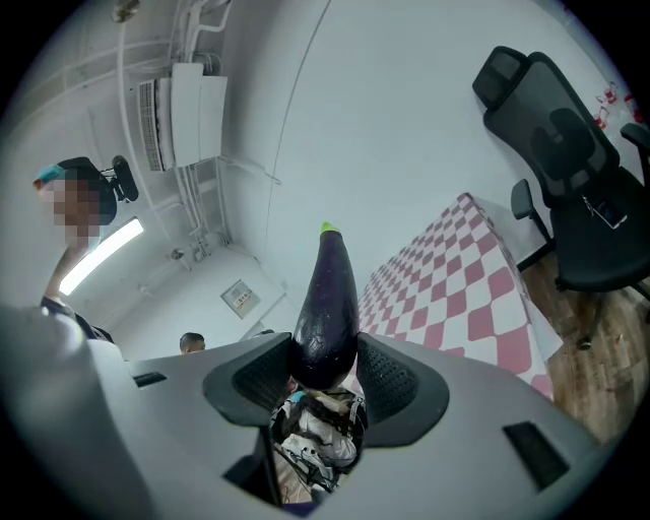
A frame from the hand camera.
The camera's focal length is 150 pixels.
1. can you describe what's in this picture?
it's a wide, fisheye view of a white-walled room from a gripper, with its dark padded jaws around an item, a checkered surface and an office chair to the right, and people in the background on the left.
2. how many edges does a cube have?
twelve edges
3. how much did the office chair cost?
i can't tell the chair's price from a photo.
4. Which one is farther, camera-wise: the point at (x=239, y=298) or the spot at (x=214, y=180)?
The point at (x=239, y=298) is deeper.
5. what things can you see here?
an eggplant, gripper jaws, a black office chair with a phone on it, a pink and white checkered surface, a white wall unit, a long light, a pile of mixed stuff and some people.
